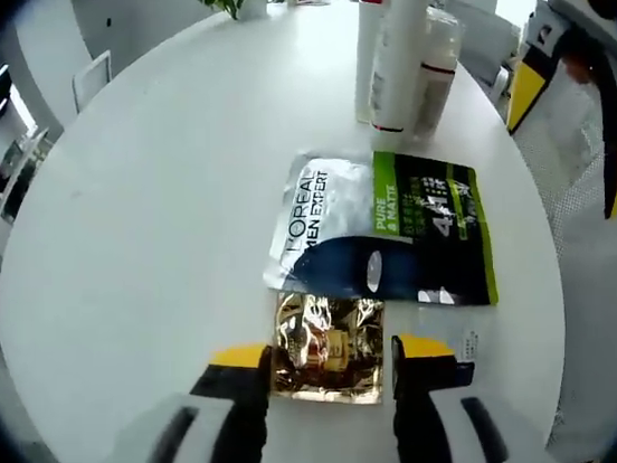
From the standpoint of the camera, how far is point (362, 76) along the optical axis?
0.535ft

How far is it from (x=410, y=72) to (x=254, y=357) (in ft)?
0.568

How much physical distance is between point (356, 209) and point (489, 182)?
133 mm

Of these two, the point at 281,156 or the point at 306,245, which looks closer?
the point at 306,245

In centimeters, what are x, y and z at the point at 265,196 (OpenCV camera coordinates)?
(-3.2, -2.6, 17.3)

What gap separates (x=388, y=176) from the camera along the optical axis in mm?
168

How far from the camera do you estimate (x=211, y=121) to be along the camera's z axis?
0.230 m

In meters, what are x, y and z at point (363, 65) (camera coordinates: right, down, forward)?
(0.043, -0.133, 0.151)

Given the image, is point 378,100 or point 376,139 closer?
point 378,100

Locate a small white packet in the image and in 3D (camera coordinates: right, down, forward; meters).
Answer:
(467, 347), at (0.099, 0.073, 0.109)

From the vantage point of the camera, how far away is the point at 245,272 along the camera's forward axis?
0.147 m

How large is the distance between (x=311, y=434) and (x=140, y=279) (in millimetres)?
164

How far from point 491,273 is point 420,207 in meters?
0.072

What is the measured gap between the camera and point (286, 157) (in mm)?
190

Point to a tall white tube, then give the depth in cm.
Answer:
(401,48), 9.4 cm

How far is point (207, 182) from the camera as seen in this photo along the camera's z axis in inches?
7.31

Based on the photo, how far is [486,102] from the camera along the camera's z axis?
8.96 inches

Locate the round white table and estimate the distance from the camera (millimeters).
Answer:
(158, 221), 173 millimeters

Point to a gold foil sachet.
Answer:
(328, 347)

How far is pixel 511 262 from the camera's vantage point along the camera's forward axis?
0.425 ft
